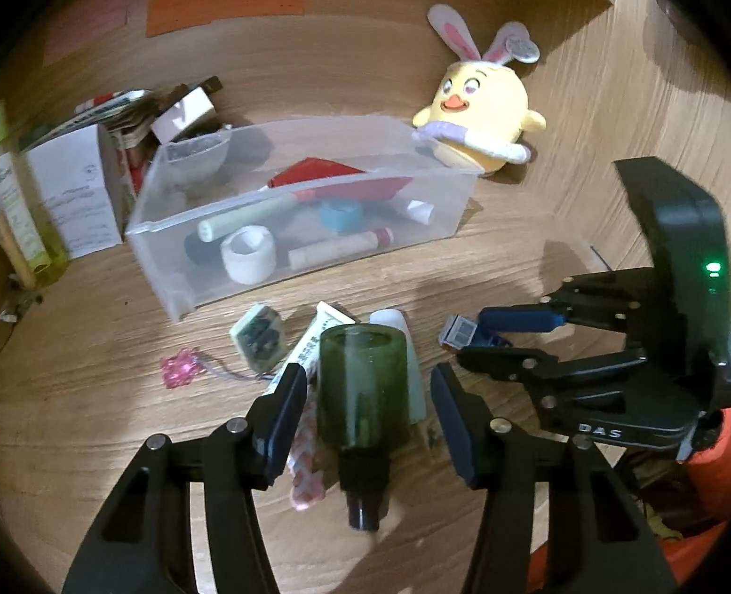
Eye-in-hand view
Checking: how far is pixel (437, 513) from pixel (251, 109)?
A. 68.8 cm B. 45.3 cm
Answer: B
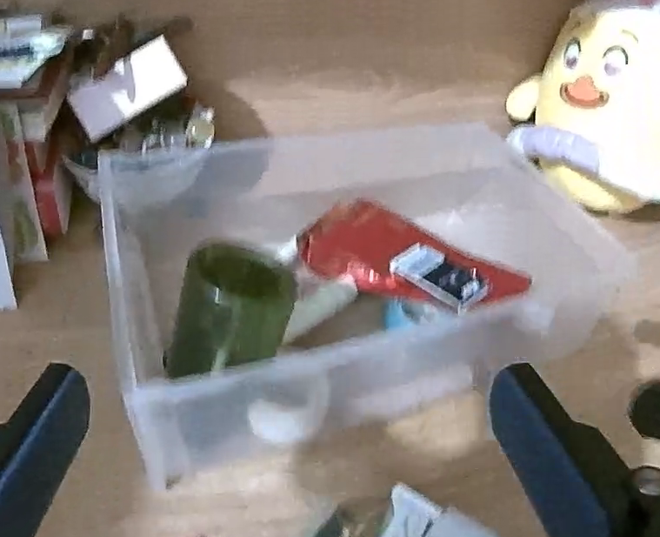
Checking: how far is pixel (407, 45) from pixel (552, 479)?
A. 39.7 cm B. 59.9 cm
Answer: A
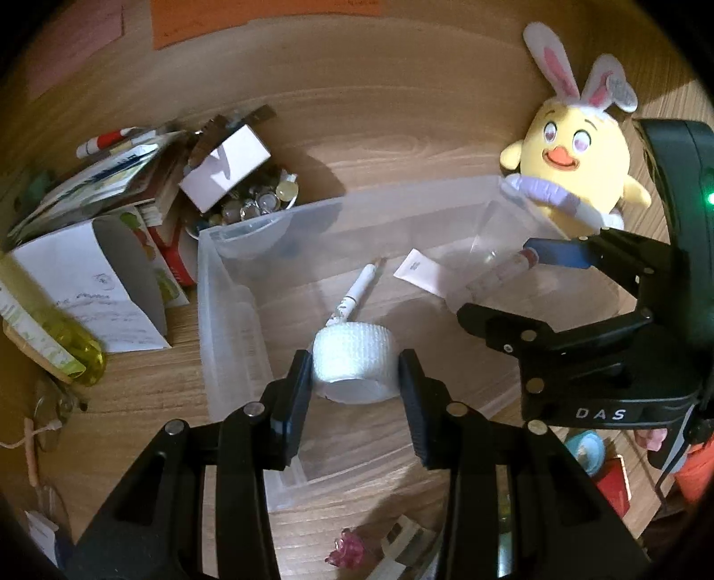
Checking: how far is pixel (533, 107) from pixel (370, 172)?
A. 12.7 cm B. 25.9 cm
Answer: B
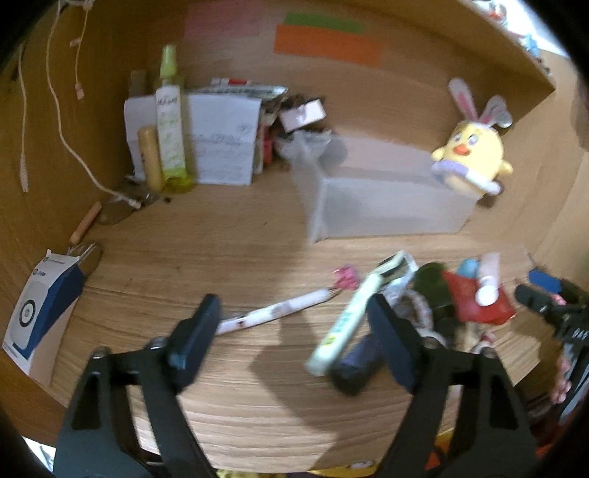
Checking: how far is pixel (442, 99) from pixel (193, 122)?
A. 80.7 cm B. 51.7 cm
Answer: B
